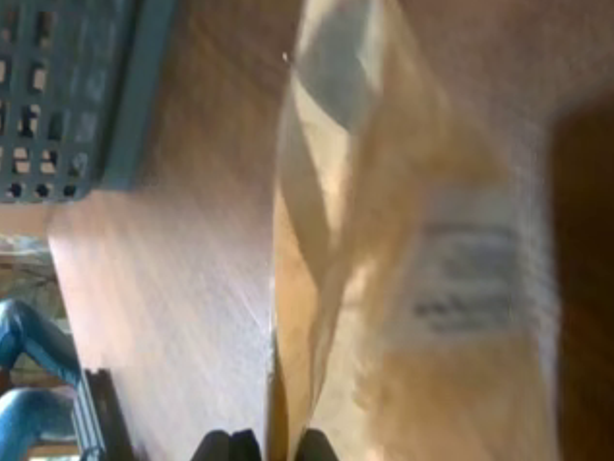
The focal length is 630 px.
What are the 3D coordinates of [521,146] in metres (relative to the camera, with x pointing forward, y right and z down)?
(0.219, 0.072, -0.028)

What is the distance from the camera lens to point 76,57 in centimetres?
47.0

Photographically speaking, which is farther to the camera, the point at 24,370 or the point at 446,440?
the point at 24,370

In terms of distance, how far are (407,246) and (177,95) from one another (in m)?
0.29

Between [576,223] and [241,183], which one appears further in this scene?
[241,183]

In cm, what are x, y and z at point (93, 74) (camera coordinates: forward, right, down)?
(48.6, -16.9, -12.4)

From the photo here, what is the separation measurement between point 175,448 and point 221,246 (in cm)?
15.3

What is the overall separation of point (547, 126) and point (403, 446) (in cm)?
13.1

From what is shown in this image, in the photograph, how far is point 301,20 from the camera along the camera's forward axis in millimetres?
341

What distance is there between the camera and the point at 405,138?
262 mm

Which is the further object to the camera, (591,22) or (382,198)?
(382,198)

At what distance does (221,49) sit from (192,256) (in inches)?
5.62

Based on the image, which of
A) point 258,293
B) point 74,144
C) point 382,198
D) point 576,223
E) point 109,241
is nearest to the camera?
point 576,223

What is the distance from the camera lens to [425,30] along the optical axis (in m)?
0.26

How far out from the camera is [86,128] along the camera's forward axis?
507 mm

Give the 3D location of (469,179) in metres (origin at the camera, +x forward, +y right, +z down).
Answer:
(0.236, 0.059, -0.019)

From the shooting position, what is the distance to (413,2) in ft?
0.88

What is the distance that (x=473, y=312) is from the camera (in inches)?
9.02

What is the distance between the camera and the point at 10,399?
57.80 inches

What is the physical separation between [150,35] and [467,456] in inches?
15.89

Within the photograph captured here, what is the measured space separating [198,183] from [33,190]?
0.17 metres

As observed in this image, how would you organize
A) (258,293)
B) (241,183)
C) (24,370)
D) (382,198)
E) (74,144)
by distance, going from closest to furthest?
(382,198)
(258,293)
(241,183)
(74,144)
(24,370)

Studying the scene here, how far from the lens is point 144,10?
1.593 ft
